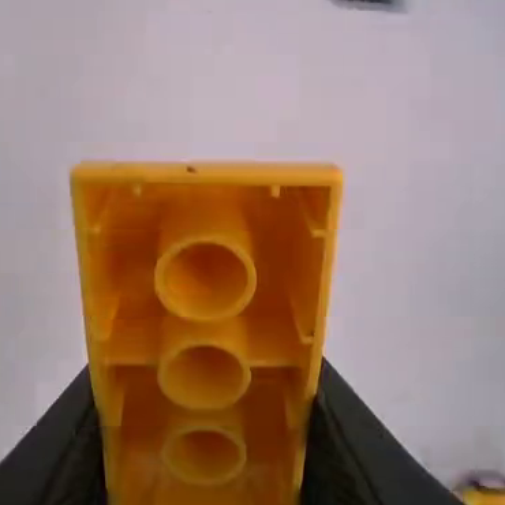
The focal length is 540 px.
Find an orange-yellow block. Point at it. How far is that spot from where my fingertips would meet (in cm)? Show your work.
Where the fingertips would meet: pixel (204, 384), depth ≈ 9.5 cm
Orange-yellow block: pixel (206, 260), depth ≈ 7.8 cm
Forward = object depth − fingertip depth = 7.8 − 9.5 = -1.7 cm
Right of the fingertips ≈ 0.0 cm
Down from the fingertips ≈ -2.4 cm
Distance = √(forward² + right² + down²) = √((-1.7)² + 0.0² + (-2.4)²) = 2.9 cm
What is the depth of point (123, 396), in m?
0.080
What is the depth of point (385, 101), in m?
0.407
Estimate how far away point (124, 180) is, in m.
0.071
